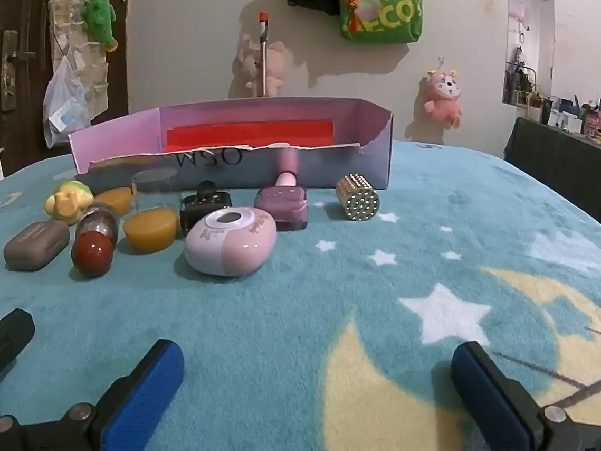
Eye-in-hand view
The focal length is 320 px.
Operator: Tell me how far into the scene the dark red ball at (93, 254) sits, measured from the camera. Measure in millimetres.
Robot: 148 millimetres.
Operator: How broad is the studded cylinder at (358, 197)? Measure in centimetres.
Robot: 2.5 centimetres, roughly.
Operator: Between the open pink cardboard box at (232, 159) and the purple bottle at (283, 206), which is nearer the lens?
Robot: That would be the purple bottle.
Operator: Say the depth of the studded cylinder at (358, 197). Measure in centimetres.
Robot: Close to 21.4 centimetres.
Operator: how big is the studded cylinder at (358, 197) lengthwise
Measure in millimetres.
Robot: That's around 36 millimetres.
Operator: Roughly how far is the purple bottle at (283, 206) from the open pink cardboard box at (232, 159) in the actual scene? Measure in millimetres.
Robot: It's about 86 millimetres.
